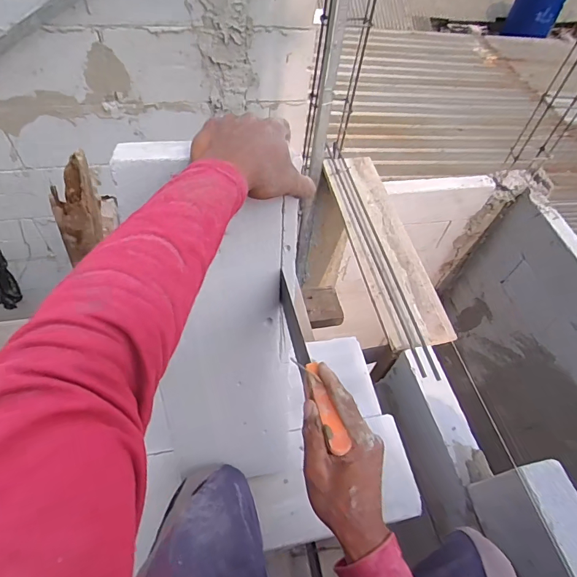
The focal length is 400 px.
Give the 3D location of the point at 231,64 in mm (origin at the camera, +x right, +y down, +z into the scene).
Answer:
(-159, -627, 1115)

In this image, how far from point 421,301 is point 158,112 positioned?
3.098 ft

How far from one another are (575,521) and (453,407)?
315 mm

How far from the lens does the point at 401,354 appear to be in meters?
0.991

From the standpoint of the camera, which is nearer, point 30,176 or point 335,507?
point 335,507

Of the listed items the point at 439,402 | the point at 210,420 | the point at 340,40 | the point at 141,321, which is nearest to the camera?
the point at 141,321

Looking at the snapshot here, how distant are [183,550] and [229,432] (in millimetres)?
177

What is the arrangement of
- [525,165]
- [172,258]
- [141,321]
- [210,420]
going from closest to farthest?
[141,321], [172,258], [210,420], [525,165]

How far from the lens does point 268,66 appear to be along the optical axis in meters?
1.150

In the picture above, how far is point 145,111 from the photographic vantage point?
1.176 metres

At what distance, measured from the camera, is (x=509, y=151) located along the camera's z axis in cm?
176.8

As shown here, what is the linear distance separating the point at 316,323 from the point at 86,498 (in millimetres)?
1039

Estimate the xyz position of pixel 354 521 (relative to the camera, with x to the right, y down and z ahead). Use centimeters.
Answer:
(5.9, 20.9, 35.7)

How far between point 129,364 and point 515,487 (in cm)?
74.6

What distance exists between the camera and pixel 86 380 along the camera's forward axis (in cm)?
20.1

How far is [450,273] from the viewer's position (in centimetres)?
219.2

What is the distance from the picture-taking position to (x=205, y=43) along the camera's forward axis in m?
1.065

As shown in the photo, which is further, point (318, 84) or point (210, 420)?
point (318, 84)

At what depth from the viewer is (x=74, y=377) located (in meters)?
0.198

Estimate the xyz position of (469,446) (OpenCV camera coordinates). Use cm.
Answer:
(39.4, 34.3, 86.6)

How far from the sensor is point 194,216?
0.303m

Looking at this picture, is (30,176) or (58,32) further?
(30,176)

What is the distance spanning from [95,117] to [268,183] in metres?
1.019
